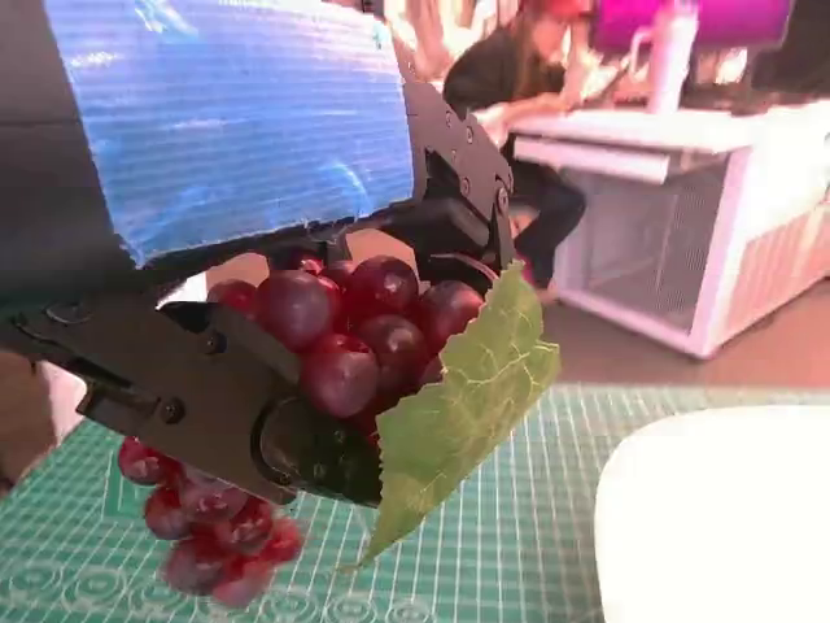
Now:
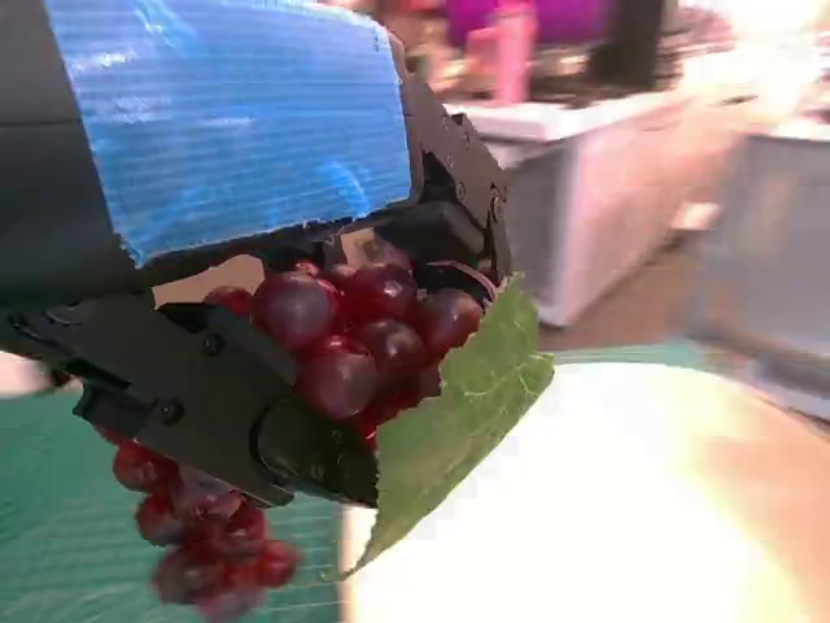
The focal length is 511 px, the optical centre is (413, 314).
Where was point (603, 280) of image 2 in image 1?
[755, 309]
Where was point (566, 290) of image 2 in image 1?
[709, 318]
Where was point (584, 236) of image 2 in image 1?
[737, 259]
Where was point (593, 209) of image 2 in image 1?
[751, 228]
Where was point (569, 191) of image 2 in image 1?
[724, 208]
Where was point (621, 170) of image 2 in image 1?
[789, 186]
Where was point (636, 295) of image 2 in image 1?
[795, 328]
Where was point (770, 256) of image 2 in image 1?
out of view
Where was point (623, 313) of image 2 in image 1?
[778, 347]
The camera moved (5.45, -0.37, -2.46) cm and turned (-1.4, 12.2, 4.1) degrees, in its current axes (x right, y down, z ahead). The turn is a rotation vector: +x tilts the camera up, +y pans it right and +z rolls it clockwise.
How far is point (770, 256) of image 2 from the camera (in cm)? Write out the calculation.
Match in image 1: out of view, so can't triangulate
Estimated depth ≈ 92.0 cm
